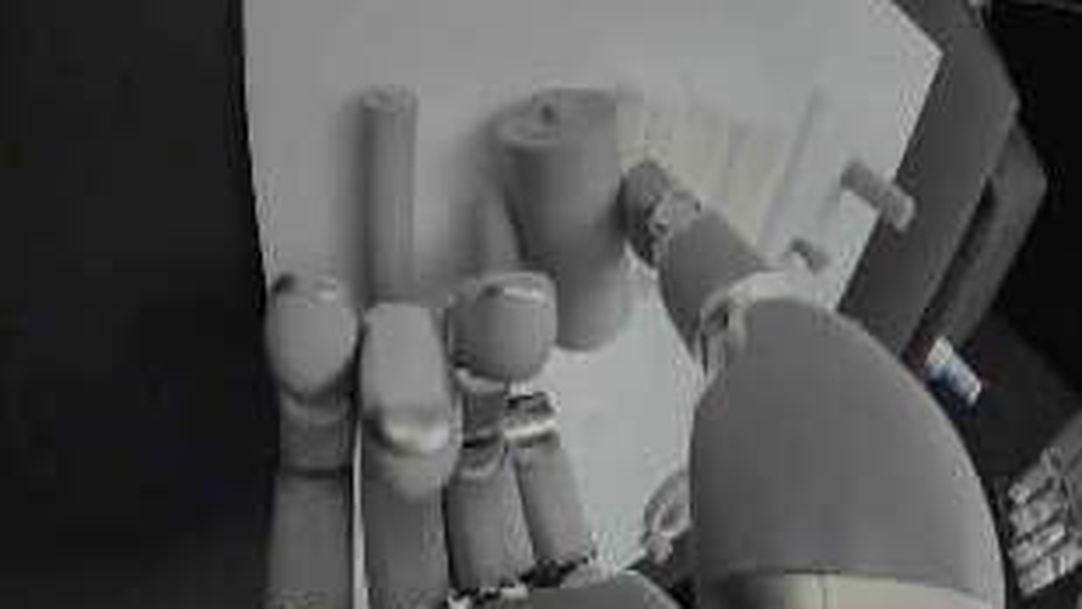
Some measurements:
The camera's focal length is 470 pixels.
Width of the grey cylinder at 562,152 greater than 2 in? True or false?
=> false
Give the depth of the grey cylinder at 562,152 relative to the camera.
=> 11.6 cm
